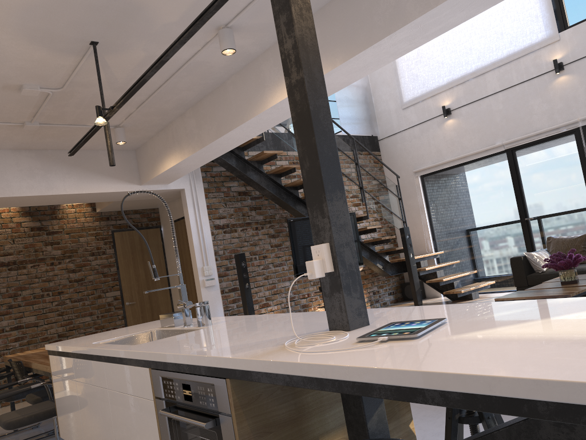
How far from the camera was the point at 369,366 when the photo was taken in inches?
43.2

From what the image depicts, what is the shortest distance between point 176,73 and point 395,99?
5.40 m

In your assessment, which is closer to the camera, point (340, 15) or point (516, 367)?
point (516, 367)

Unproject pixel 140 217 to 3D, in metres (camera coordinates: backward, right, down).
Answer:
(-7.98, -2.40, -0.16)

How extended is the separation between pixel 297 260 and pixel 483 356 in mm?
5314

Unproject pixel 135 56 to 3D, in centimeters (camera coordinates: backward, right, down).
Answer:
(-376, -116, -127)

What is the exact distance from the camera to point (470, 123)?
767 centimetres

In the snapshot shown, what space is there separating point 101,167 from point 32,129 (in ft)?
3.98

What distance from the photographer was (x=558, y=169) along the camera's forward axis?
22.4 ft

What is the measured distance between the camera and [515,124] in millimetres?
7133

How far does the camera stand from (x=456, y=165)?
7.98m

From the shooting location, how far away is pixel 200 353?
1748 millimetres

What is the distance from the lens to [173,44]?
8.31 feet

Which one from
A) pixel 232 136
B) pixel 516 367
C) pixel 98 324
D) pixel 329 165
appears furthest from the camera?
pixel 98 324

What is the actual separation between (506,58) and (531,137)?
47.1 inches

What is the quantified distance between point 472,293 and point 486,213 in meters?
1.26

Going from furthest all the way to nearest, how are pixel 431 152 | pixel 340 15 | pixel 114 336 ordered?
pixel 431 152 → pixel 340 15 → pixel 114 336

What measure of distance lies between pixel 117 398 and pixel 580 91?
654 centimetres

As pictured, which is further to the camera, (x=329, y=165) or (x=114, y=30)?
(x=114, y=30)

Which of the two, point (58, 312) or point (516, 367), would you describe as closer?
point (516, 367)

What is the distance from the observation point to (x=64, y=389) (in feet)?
10.5

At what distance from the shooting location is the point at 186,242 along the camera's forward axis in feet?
24.7

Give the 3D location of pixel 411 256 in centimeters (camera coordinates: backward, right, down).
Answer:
(-744, 173, 42)
